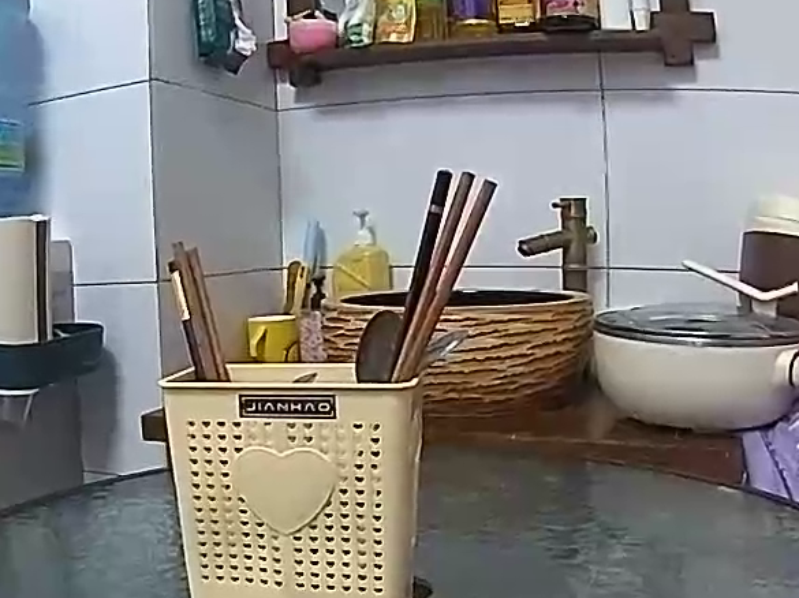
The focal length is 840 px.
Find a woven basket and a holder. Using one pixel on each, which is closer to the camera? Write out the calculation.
Woven basket: pixel (526, 343), depth ≈ 101.8 cm
Holder: pixel (291, 460), depth ≈ 45.2 cm
Compare the depths: 45.2 < 101.8
Answer: holder
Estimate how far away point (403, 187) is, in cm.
143.3
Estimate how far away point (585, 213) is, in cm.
123.7
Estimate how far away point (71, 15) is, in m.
1.19
